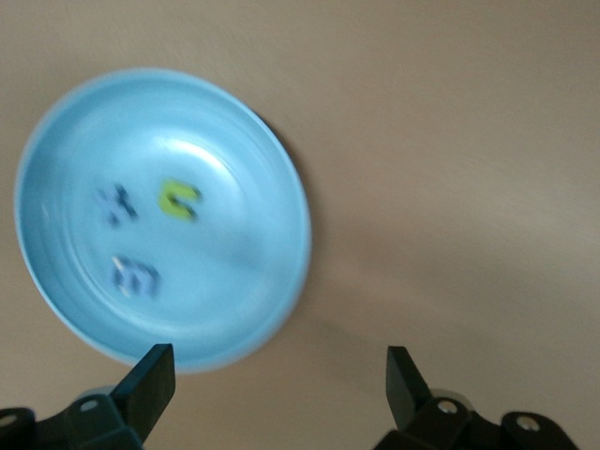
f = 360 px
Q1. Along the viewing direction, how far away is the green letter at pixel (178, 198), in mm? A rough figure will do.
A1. 250

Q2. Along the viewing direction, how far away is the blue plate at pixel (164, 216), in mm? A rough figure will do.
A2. 257

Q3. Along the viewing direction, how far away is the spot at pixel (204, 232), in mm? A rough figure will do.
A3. 257

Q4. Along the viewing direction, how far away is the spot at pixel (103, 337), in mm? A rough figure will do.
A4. 260

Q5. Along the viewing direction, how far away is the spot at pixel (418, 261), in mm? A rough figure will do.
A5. 253

